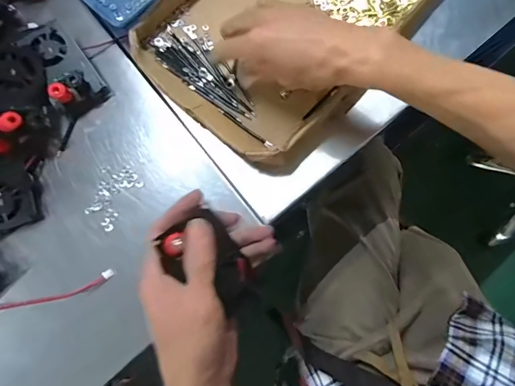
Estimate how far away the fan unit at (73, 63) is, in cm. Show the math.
Edges: (37, 26), (90, 109)
Real size ≈ 10.5 cm
Size in pixels = √((90 - 37)² + (109 - 26)²) = 98 px
Focal length ≈ 380 px
Distance = focal length · real size / size in pixels = 380 · 10.5 / 98 = 40.7 cm
